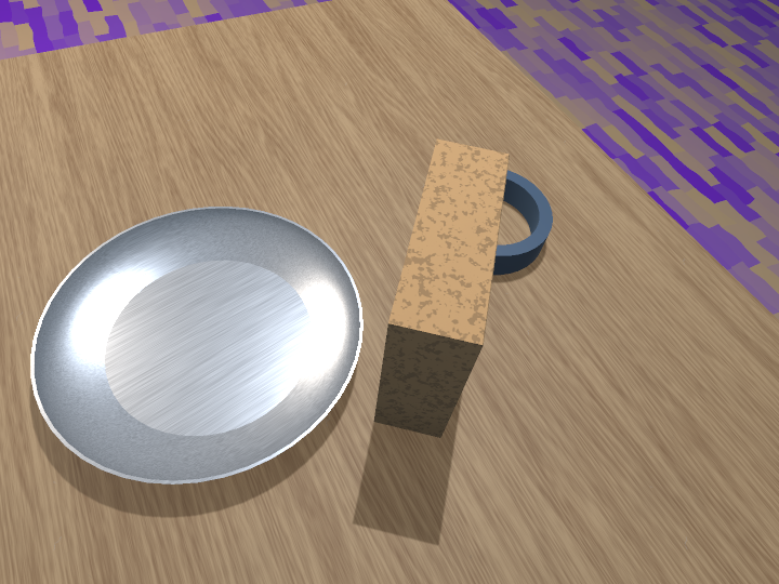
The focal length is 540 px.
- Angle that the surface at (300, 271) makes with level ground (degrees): 25
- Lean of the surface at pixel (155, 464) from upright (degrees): 58
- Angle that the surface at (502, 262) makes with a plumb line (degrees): 0
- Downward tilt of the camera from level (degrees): 55
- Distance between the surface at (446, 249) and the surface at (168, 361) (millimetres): 204
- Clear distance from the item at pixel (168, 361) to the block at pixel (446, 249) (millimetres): 19
